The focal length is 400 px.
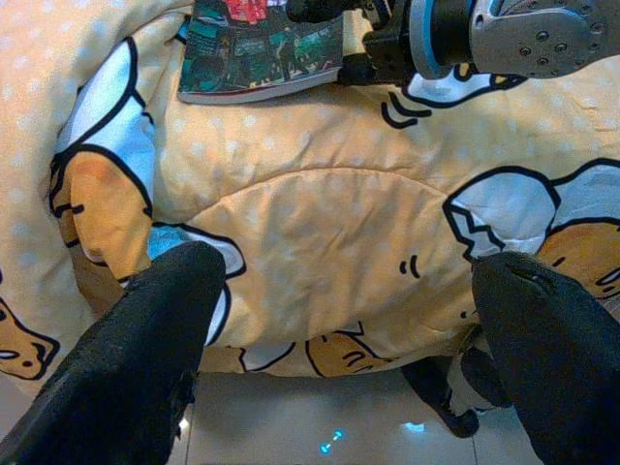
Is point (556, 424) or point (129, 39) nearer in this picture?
point (556, 424)

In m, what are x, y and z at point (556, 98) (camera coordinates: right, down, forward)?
(0.215, -0.120, 0.349)

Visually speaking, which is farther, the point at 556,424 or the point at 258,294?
the point at 258,294

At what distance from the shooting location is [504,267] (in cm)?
8.8

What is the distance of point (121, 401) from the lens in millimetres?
59

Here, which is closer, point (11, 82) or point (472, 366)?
point (11, 82)

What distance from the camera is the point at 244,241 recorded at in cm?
34.4

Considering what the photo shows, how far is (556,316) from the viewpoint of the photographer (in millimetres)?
70

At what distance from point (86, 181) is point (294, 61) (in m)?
0.190

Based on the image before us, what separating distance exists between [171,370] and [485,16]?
0.232 meters

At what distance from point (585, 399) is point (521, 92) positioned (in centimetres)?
35.1

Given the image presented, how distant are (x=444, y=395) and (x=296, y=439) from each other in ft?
0.949

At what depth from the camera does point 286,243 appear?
1.146 ft

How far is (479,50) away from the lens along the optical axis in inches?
8.99

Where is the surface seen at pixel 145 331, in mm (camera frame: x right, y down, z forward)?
(-28, 16, 64)

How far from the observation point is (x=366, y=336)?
0.537m

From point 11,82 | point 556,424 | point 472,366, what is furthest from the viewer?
point 472,366

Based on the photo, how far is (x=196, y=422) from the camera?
29.65 inches

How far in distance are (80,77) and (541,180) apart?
0.382m

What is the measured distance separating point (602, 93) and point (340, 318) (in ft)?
1.058

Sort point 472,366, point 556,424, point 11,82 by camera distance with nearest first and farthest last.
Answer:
point 556,424
point 11,82
point 472,366

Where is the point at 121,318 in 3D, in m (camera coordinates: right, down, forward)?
(-0.032, 0.014, 0.066)

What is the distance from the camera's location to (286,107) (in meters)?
0.335
